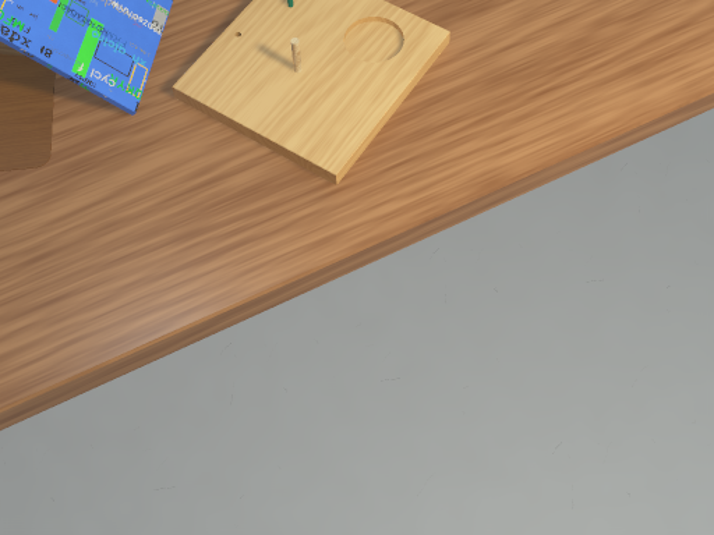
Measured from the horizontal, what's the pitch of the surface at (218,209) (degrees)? 0
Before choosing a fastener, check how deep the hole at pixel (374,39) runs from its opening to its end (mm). 6
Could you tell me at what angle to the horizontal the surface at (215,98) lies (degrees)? 0
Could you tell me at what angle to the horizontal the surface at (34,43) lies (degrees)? 41
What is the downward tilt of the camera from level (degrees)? 61
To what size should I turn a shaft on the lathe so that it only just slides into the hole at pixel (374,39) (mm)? 49
